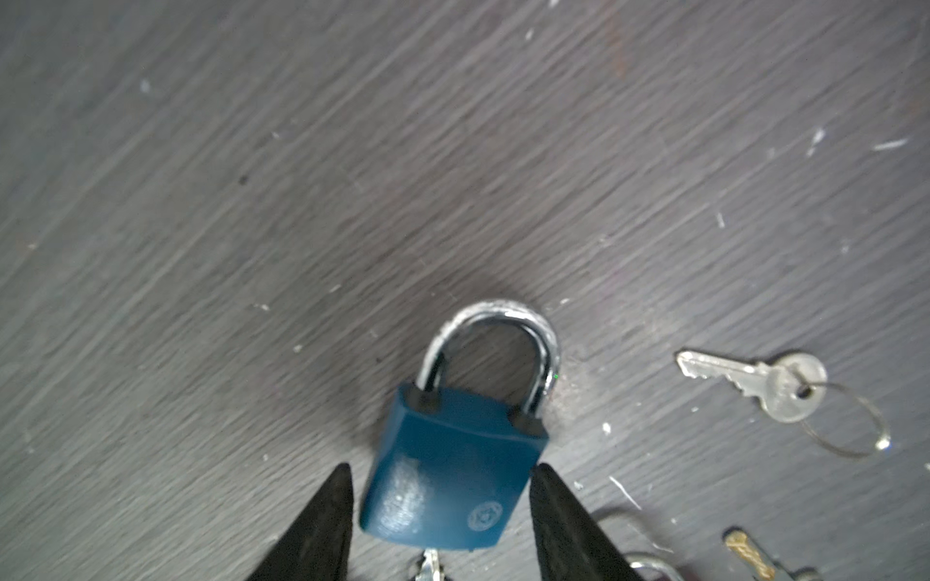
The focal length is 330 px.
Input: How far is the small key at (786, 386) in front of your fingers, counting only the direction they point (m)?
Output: approximately 0.010 meters
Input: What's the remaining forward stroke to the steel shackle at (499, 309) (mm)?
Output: approximately 17 millimeters
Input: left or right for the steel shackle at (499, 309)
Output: right
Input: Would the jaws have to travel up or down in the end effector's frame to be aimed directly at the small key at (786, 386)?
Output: up
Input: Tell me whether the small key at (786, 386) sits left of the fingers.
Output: no
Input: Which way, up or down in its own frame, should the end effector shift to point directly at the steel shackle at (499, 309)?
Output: up
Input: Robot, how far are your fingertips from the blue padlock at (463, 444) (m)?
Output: approximately 0.018 meters
